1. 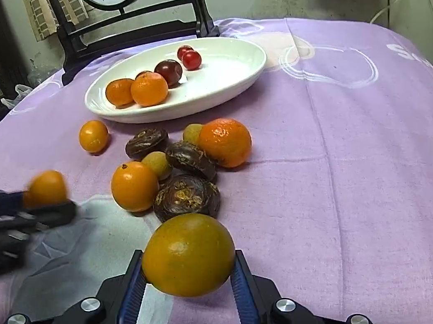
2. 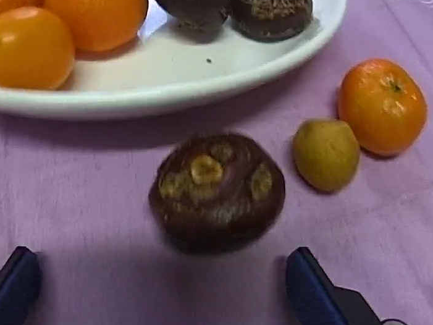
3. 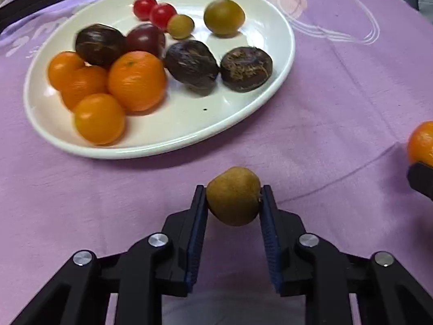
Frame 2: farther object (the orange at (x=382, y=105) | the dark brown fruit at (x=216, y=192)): The orange
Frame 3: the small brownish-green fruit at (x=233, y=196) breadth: 1 inch
